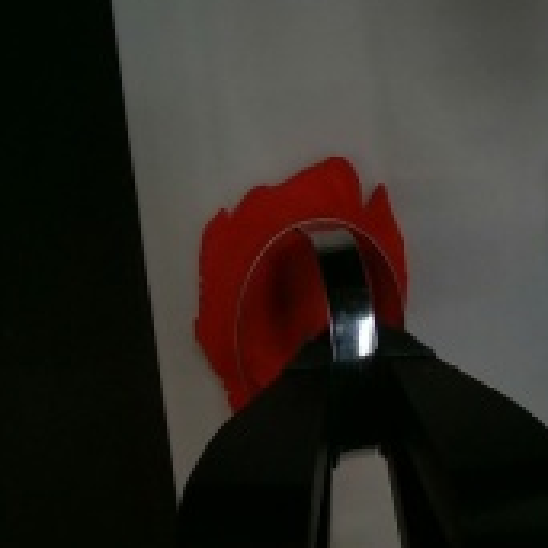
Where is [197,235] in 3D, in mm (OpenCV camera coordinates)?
(-33, -13, 228)

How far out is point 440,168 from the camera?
21.0 centimetres

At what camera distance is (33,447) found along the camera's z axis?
9.64 inches

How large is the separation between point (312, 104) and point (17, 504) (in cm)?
19.5

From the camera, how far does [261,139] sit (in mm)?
223

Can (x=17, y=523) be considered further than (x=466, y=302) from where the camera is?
Yes

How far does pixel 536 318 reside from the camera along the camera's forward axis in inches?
7.99

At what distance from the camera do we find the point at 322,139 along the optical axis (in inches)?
8.60

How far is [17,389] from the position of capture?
0.808 feet

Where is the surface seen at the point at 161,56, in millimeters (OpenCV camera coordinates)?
(-49, -73, 231)

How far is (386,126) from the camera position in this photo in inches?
8.41

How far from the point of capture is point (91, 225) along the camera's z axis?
0.238m

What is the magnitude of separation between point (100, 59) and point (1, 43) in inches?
1.90

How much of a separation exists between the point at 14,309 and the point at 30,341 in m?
0.014

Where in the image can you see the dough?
[264,277]

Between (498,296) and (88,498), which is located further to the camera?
(88,498)

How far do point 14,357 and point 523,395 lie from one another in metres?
0.230

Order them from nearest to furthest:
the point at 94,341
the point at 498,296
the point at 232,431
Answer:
1. the point at 232,431
2. the point at 498,296
3. the point at 94,341
